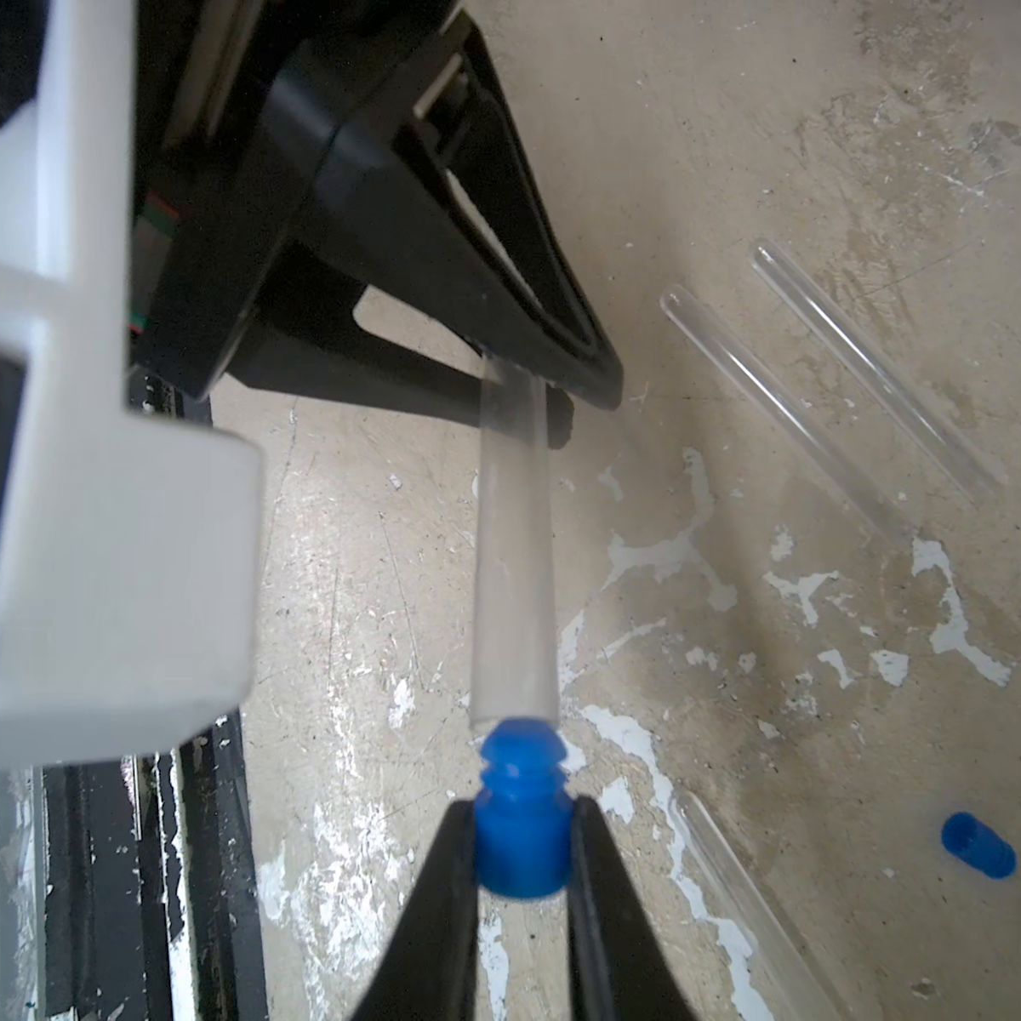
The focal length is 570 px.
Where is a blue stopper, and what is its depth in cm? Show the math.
Position in the image: (520, 831)
Edges: (474, 809), (572, 809)
Span in pixels = 572 - 474 = 98 px
Physical span ≈ 1.5 cm
Distance from the camera = focal length * physical span / span in pixels = 570 * 1.5 / 98 = 8.7 cm
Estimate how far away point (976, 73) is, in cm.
30.7
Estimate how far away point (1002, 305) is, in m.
0.277
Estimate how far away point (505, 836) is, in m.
0.084
